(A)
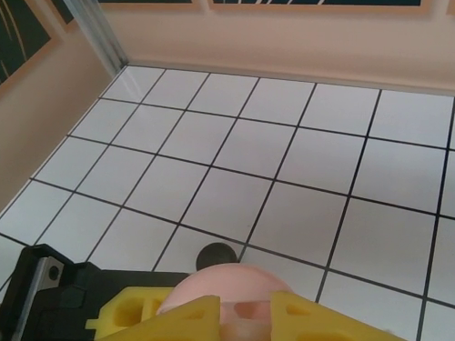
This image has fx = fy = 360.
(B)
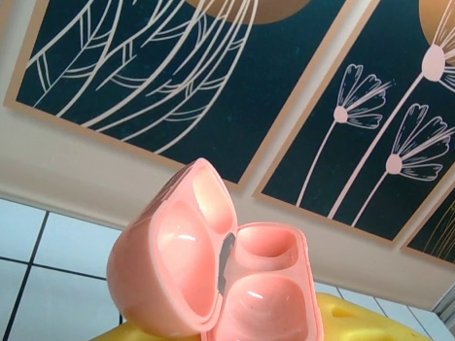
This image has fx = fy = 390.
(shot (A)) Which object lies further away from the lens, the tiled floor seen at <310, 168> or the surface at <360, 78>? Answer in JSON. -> {"result": "surface at <360, 78>"}
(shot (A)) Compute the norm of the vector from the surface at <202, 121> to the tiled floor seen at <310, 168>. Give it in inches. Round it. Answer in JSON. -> {"result_in": 8}
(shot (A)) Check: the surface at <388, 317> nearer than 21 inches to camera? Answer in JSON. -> {"result": true}
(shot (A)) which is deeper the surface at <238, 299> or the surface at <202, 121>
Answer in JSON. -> {"result": "surface at <202, 121>"}
